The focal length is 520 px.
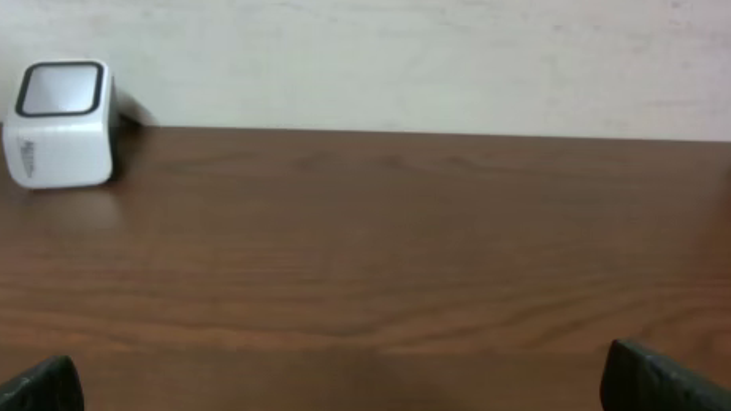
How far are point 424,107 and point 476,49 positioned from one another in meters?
0.084

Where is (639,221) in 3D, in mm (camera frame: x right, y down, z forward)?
(247, 14, 479)

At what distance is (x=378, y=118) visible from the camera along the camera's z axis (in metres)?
0.611

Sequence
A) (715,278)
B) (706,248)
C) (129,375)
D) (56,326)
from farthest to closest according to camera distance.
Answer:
(706,248)
(715,278)
(56,326)
(129,375)

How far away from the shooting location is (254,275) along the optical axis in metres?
0.374

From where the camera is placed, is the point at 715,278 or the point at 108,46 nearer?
the point at 715,278

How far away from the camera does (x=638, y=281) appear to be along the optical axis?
0.401m

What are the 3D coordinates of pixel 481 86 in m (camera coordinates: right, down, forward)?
(0.132, -0.136, 0.600)

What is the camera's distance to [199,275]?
0.369m

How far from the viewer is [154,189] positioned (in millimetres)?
469

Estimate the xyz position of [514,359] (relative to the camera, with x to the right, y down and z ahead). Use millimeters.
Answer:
(92, 95, 323)

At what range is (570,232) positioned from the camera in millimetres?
455

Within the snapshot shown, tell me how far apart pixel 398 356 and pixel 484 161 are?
307mm

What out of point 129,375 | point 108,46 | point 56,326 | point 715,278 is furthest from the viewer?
point 108,46

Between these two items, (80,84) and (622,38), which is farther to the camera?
(622,38)

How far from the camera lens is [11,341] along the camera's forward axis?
30.1 cm

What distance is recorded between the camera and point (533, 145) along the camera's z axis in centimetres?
61.1

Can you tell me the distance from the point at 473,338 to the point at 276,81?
14.75 inches

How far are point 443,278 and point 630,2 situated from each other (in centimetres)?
39.4

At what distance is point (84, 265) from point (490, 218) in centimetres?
33.6

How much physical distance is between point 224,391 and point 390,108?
40.4 centimetres

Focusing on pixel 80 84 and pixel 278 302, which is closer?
pixel 278 302

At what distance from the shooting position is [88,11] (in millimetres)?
529
